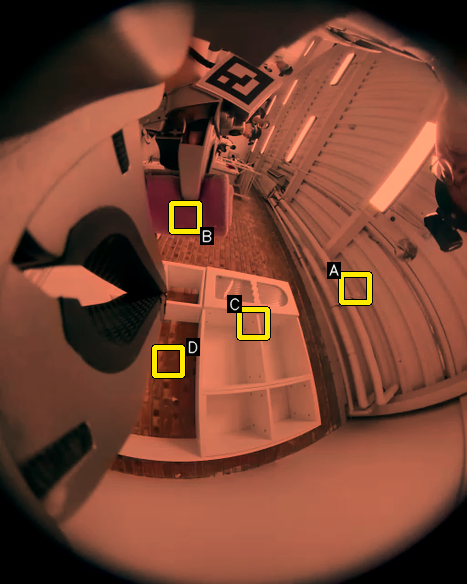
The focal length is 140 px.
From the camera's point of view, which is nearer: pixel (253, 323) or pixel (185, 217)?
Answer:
Pixel (185, 217).
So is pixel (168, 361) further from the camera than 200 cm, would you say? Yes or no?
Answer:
No.
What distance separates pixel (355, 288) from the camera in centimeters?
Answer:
127.9 cm.
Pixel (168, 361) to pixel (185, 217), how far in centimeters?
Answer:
89.0 cm.
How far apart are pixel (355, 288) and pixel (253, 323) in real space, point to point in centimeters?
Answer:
134.3 cm.
